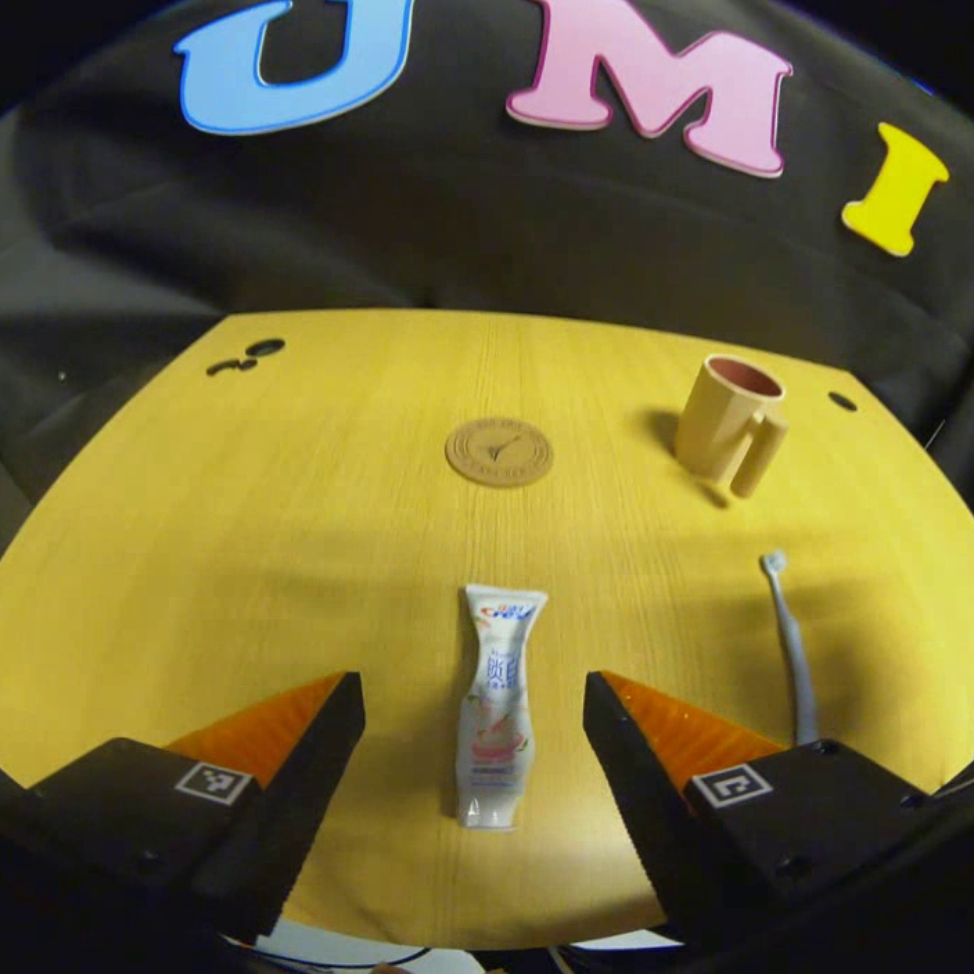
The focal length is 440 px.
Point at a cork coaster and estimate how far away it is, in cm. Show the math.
Pixel: (500, 452)
Edges: (445, 451), (552, 451)
Size in the image = 552 - 445 = 107 px
Physical size ≈ 8.9 cm
Distance = focal length · physical size / size in the image = 440 · 8.9 / 107 = 36.6 cm
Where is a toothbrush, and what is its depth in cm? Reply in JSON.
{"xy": [777, 556], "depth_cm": 29.0}
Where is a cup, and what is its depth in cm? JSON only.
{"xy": [729, 428], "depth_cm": 31.9}
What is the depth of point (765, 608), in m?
0.257
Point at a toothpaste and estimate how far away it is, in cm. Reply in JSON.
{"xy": [495, 743], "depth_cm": 17.7}
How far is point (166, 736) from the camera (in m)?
0.162
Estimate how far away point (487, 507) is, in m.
0.317
